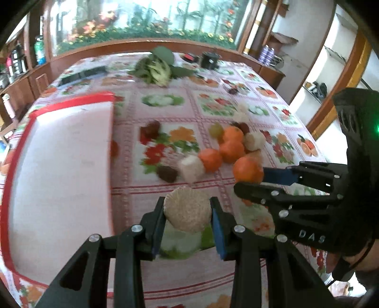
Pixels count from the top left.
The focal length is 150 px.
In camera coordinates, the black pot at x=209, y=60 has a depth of 418 mm.
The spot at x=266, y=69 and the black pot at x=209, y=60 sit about 1152 mm from each other.
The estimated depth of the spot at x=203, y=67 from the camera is 449 mm.
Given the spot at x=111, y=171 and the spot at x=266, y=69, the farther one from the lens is the spot at x=266, y=69.
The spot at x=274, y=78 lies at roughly 1190 mm from the camera.
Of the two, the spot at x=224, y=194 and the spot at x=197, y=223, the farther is the spot at x=224, y=194.
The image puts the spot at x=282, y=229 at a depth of 75 mm.
